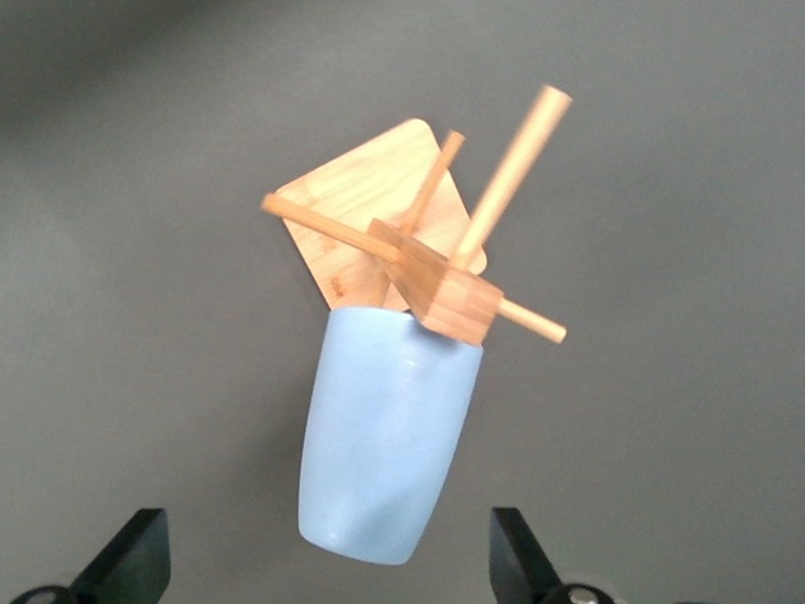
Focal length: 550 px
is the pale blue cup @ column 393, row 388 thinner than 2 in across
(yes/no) No.
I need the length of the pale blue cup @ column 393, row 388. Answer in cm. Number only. 11.4
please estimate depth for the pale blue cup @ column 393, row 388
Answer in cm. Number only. 24.5
